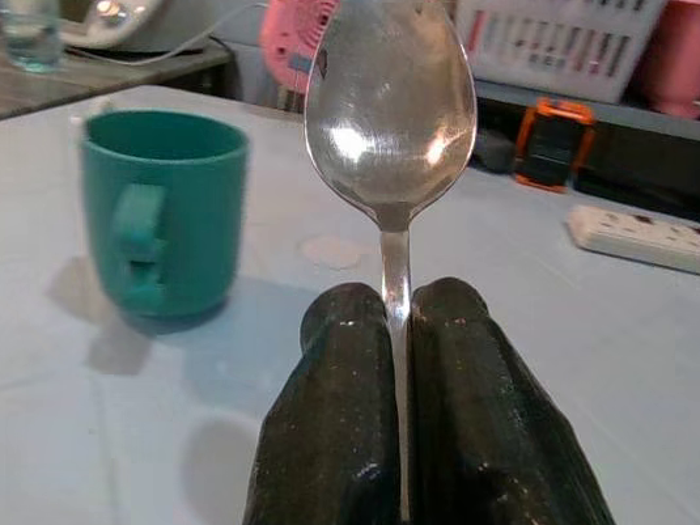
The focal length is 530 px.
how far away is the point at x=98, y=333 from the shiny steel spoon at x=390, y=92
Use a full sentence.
Taking depth into account, the shiny steel spoon at x=390, y=92 and the point at x=98, y=333 are 20.6 centimeters apart.
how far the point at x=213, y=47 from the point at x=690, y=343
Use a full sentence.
The point at x=690, y=343 lies at a distance from the point at x=213, y=47 of about 93.4 centimeters.
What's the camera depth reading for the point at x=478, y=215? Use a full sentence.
Seen from the camera, the point at x=478, y=215 lies at a depth of 49.3 centimeters.
